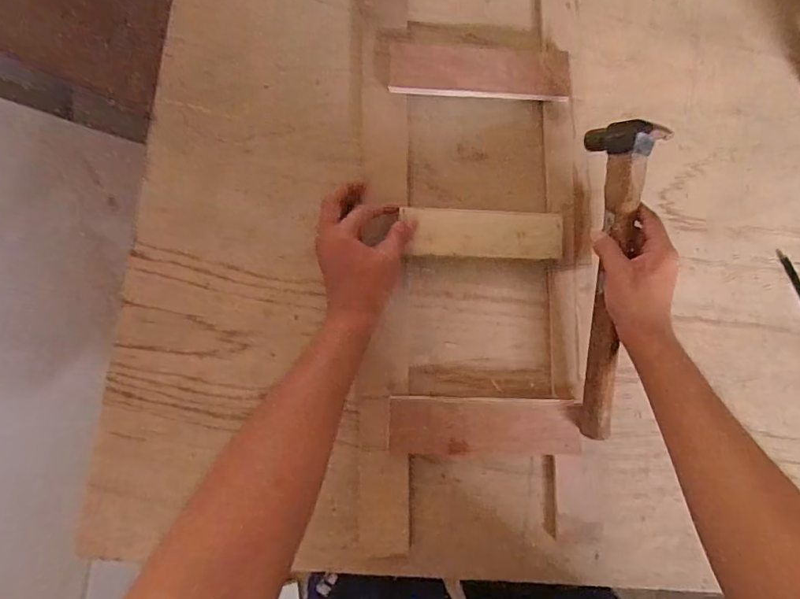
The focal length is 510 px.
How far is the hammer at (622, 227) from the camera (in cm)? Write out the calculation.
Opposite edges: (647, 120), (582, 433)
Physical span parallel to the image plane ≈ 31.5 cm
Apparent span = √((647 − 582)² + (433 − 120)²) = 320 px
Distance = focal length × physical span / apparent span = 510 × 31.5 / 320 = 50.2 cm
